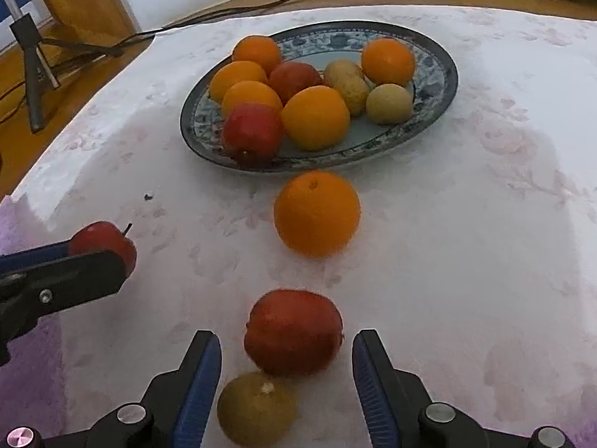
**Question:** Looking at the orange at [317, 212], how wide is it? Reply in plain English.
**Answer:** Width-wise, the orange at [317, 212] comes in at 1.4 in.

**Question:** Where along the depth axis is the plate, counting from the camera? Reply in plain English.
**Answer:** The picture puts the plate at a depth of 10.7 in.

